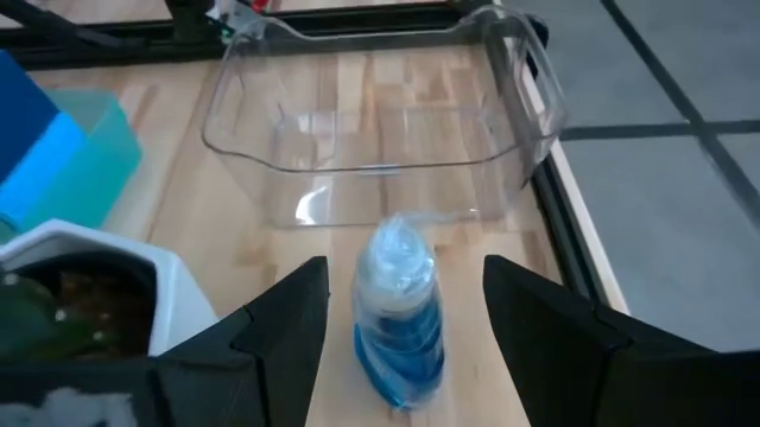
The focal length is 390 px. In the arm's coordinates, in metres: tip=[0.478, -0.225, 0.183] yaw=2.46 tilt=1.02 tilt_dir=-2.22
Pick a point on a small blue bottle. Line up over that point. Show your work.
Small blue bottle: pixel (398, 313)
Spot straight below the gripper: (413, 357)
Gap right in the image ≈ -0.006 m
Gap up in the image ≈ 0.008 m
Image right, in the arm's axes = (cos(yaw), sin(yaw)) = (cos(2.46), sin(2.46)) = (-0.777, 0.630)
Image up, in the arm's axes = (-sin(yaw), cos(yaw)) = (-0.630, -0.777)
Move = gap right × image right + gap up × image up = -0.006 × (-0.777, 0.630) + 0.008 × (-0.630, -0.777) = (0.000, -0.010) m
New position = tip + move = (0.478, -0.225) + (0.000, -0.010) = (0.478, -0.235) m
Length of the move = √(0.000² + (-0.010)²) = 0.010 m
Lined up to begin with (within 0.02 m)? 0.010 < 0.02, so yes
